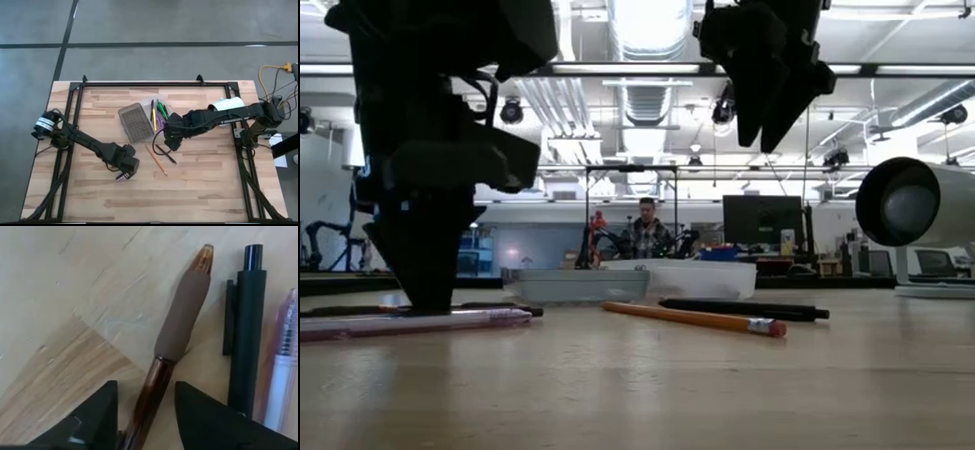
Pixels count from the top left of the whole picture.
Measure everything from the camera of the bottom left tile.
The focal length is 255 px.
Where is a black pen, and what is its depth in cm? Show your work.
Position in the image: (245, 329)
Endpoints: (225, 328), (260, 331)
Size in the image = √((260 − 225)² + (331 − 328)²) = 35 px
Physical size ≈ 1.2 cm
Distance from the camera = focal length × physical size ÷ size in the image = 255 × 1.2 ÷ 35 = 8.7 cm
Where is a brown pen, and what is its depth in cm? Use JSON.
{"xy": [180, 314], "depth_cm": 8.8}
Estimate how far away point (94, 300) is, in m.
0.09
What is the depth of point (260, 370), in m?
0.10
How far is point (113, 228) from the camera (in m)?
0.09
